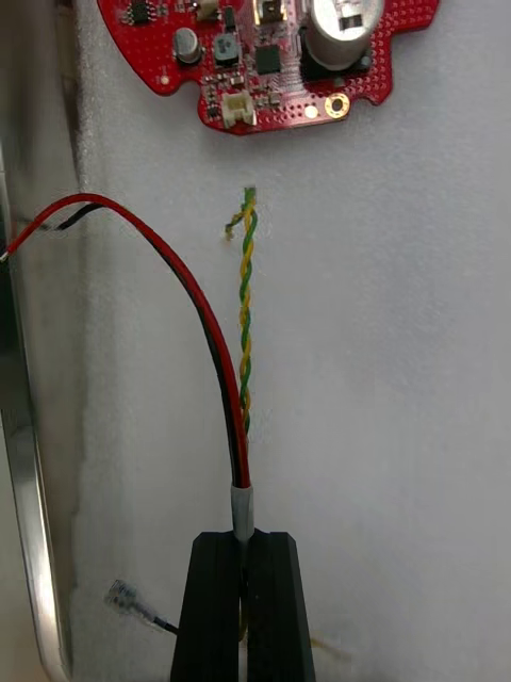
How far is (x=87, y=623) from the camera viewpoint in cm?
15.0

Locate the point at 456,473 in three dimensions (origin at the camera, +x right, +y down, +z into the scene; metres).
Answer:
(0.065, 0.041, 0.129)

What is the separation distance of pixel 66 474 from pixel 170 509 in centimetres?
3.8

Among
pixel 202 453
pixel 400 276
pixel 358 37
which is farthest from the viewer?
pixel 202 453

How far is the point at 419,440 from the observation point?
129 millimetres

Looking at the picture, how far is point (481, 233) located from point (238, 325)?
74 mm

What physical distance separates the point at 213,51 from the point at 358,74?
0.123 ft

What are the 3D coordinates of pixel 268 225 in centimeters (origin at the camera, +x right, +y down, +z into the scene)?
(0.7, -3.4, 12.5)

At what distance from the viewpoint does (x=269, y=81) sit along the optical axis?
0.355ft

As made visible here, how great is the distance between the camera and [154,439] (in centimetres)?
14.6

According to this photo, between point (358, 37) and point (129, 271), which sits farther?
point (129, 271)

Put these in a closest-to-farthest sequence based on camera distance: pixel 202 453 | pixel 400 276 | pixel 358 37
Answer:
pixel 358 37 → pixel 400 276 → pixel 202 453

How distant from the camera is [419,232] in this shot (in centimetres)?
11.8

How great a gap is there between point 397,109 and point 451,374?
0.249 feet

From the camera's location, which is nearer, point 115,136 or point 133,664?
point 115,136

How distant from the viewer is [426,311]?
121mm

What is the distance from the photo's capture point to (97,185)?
13.2 cm

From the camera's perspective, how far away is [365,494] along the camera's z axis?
0.446ft

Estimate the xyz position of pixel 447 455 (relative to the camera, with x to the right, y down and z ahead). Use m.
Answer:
(0.062, 0.035, 0.129)

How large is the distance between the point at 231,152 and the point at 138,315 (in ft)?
0.19

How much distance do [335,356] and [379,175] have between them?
0.175 feet

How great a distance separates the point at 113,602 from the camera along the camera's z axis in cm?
15.5

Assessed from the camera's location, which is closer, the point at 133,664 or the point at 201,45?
the point at 201,45
